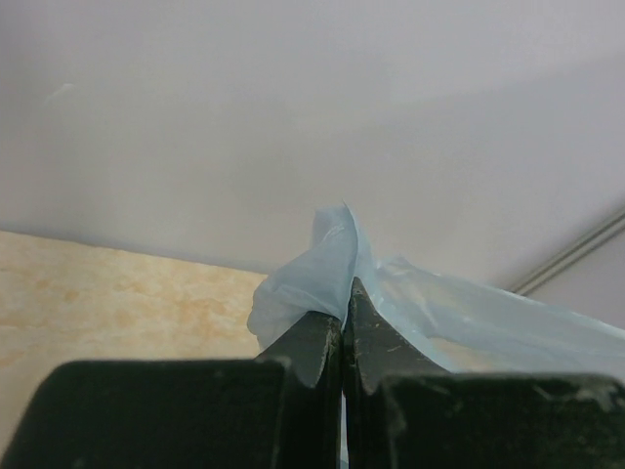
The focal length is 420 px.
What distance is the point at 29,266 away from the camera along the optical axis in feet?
1.928

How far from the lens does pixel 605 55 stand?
0.522m

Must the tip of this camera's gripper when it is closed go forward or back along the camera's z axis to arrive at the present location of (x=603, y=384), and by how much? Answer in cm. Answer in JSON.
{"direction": "back", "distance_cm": 11.7}

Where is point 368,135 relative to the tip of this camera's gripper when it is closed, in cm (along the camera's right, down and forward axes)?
(6.7, -15.6, 43.0)

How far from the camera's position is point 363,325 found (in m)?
0.100

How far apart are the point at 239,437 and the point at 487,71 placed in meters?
0.587

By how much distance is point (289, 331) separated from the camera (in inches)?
3.89

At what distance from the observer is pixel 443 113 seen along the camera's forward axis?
56.7 cm

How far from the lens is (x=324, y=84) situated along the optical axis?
51.2cm

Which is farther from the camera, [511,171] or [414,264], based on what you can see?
[414,264]

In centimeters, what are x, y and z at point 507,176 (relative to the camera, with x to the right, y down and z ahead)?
(32.6, -9.7, 68.2)

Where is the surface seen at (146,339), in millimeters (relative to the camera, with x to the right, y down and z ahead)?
(-228, 145, 600)

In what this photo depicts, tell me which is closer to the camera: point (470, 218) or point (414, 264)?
point (470, 218)

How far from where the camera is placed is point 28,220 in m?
0.606

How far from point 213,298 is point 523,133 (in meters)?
0.547

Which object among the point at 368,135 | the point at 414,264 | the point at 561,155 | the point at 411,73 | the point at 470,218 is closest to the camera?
the point at 411,73

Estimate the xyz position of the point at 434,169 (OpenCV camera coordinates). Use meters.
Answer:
(0.191, -0.102, 0.648)

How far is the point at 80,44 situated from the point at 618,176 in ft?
2.784

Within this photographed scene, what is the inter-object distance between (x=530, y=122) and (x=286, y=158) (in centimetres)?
36.2

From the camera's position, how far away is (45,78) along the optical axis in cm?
46.3

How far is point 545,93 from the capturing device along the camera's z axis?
1.836 feet

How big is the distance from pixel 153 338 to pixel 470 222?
1.851 ft

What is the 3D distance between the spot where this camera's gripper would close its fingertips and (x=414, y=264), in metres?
0.723

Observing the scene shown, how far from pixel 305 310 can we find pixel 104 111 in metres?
0.483

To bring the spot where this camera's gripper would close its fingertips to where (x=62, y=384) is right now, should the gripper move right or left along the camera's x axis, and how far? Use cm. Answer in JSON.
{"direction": "left", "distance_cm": 3.1}

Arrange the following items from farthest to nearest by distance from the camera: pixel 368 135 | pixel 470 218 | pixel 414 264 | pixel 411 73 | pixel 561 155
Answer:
pixel 414 264, pixel 470 218, pixel 561 155, pixel 368 135, pixel 411 73

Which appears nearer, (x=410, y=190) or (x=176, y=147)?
(x=176, y=147)
